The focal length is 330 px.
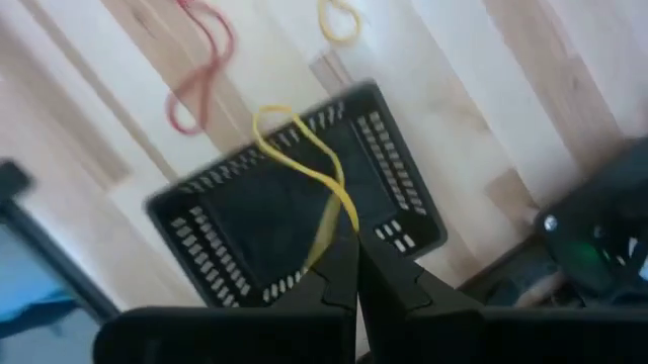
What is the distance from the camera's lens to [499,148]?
0.846 feet

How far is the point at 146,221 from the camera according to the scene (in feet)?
0.818

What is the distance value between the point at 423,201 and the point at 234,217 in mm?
138

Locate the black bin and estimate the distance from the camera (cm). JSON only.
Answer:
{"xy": [294, 217], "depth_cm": 25.3}

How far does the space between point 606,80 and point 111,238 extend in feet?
1.317

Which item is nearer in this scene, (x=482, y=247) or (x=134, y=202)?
(x=134, y=202)

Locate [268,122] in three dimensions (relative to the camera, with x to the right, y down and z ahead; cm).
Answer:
(-4.2, -4.6, 24.4)

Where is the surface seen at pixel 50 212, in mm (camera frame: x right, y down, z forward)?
(-206, 21, 244)

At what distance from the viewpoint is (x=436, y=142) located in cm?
25.4

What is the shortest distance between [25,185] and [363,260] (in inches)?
10.86

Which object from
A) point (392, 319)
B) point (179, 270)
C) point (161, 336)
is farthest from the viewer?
point (179, 270)

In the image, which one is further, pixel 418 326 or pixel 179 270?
pixel 179 270

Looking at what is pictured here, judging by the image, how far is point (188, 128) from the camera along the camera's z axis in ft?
0.791

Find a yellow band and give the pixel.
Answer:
(304, 167)

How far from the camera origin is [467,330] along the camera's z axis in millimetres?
40

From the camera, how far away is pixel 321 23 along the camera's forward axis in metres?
0.236

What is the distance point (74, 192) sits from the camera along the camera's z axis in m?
0.243

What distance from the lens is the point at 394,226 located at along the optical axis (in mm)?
245

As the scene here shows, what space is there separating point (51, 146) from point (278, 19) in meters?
0.188
